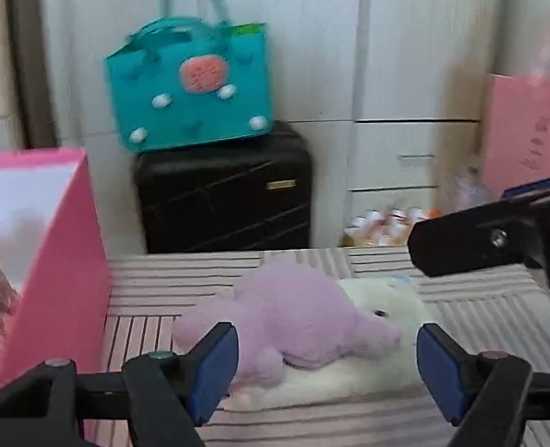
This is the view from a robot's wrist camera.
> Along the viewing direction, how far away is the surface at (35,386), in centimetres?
Approx. 8.4 centimetres.
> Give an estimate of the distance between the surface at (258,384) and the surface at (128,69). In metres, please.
Approx. 0.678 metres.
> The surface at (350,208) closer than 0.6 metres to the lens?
No.
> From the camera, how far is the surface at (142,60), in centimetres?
Approx. 76.5 centimetres.
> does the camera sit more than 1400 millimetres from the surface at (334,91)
No.
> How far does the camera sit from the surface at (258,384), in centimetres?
Approx. 24.7 centimetres.
